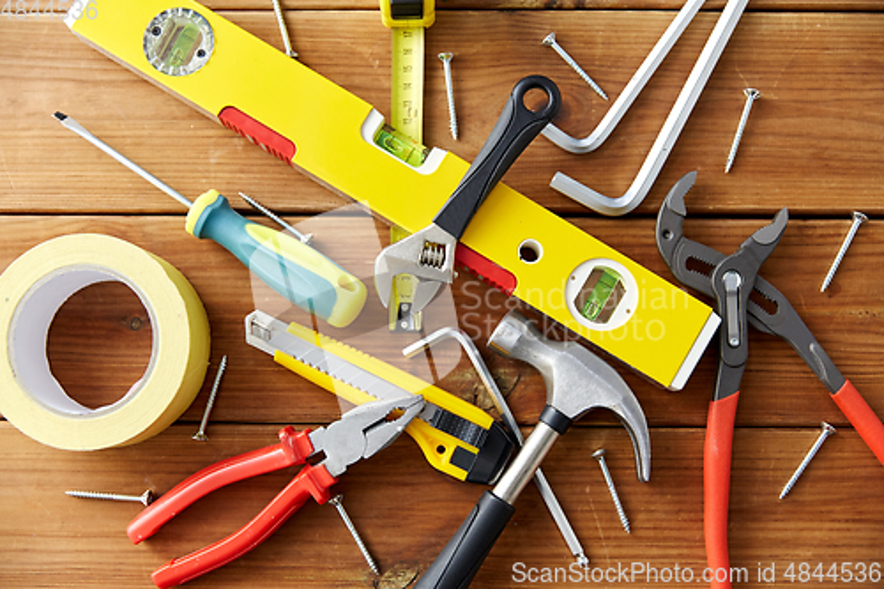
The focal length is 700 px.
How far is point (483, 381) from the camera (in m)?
0.41
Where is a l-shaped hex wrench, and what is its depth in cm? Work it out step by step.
Location: (510, 425)
Opposite edges: (442, 328), (587, 563)
Size in pixels = sqrt((587 - 442)**2 + (563 - 328)**2) = 276 px
True size ~ 15.8 cm
Depth = focal length * true size / size in pixels = 700 * 15.8 / 276 = 40.1 cm
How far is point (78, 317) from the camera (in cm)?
41.0
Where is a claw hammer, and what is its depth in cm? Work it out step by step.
Location: (561, 411)
Opposite edges: (444, 588), (593, 354)
Size in pixels = sqrt((593 - 444)**2 + (588 - 354)**2) = 277 px
True size ~ 15.0 cm
Depth = focal length * true size / size in pixels = 700 * 15.0 / 277 = 37.9 cm
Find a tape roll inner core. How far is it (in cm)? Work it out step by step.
Location: (39, 333)
Opposite edges: (53, 411), (69, 267)
Size in pixels = sqrt((69 - 53)**2 + (411 - 267)**2) = 145 px
True size ~ 7.8 cm
Depth = focal length * true size / size in pixels = 700 * 7.8 / 145 = 37.7 cm
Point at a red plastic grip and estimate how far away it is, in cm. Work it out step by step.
Location: (221, 478)
Opposite edges: (126, 529), (310, 430)
Size in pixels = sqrt((310 - 126)**2 + (529 - 430)**2) = 209 px
True size ~ 11.3 cm
Depth = focal length * true size / size in pixels = 700 * 11.3 / 209 = 37.8 cm
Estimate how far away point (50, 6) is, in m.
0.42
